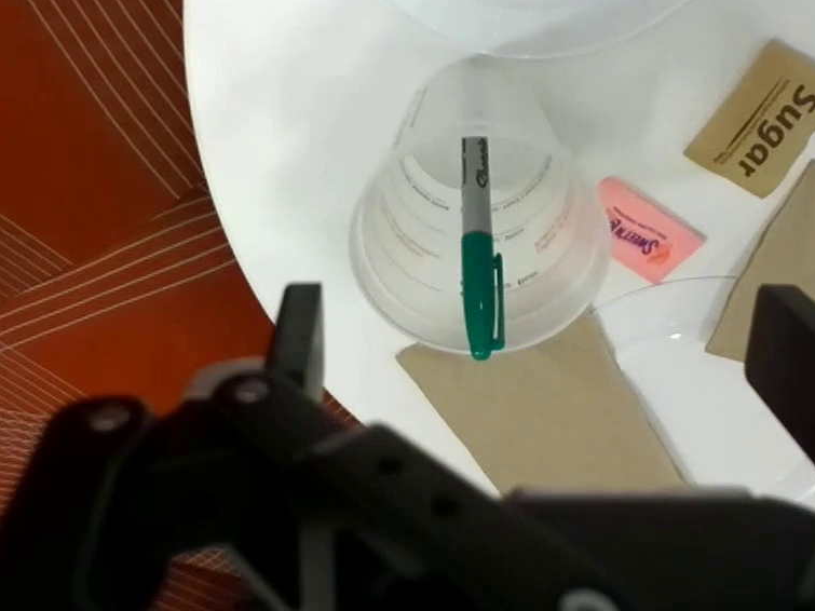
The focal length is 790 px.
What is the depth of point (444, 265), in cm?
34.8
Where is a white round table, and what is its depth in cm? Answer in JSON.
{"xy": [261, 104], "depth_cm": 39.3}
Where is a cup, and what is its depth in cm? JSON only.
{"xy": [396, 260], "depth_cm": 33.2}
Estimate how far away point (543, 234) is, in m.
0.35
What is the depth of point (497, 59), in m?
0.37
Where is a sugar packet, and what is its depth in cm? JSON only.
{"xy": [768, 117], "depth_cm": 36.1}
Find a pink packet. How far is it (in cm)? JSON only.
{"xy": [649, 231], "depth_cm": 40.0}
